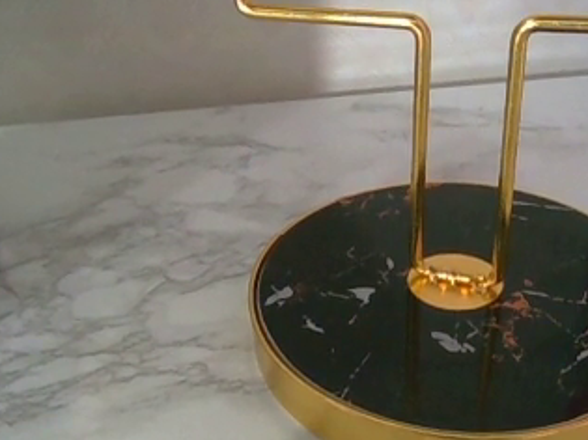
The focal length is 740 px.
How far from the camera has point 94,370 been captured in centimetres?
27.3

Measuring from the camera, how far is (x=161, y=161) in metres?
0.418

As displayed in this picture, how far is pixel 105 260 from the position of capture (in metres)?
0.337

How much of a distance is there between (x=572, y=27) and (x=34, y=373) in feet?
0.718

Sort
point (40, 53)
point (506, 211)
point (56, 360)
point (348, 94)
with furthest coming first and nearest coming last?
point (348, 94) → point (40, 53) → point (56, 360) → point (506, 211)

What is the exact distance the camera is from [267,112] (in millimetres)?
468

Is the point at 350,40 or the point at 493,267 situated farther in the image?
the point at 350,40

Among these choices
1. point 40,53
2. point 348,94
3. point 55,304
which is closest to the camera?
point 55,304

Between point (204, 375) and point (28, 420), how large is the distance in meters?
0.063

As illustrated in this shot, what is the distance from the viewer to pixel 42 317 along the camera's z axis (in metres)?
0.303

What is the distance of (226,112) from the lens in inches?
18.58

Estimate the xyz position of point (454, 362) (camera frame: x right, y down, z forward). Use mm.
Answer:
(53, 47, 238)

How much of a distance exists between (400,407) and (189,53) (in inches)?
12.53

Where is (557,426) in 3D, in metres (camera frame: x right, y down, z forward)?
(0.078, 0.061, 0.213)

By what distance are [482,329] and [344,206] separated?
97 mm

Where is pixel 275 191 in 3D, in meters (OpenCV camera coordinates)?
(-0.010, -0.014, 0.381)

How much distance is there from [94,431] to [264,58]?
300 millimetres

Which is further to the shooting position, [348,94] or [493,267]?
[348,94]

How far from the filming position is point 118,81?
48.1 centimetres

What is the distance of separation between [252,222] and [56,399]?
133 millimetres

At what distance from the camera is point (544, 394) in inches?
8.80

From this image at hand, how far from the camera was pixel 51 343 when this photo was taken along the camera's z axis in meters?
0.288

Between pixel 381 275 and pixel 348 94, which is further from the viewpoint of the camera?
pixel 348 94
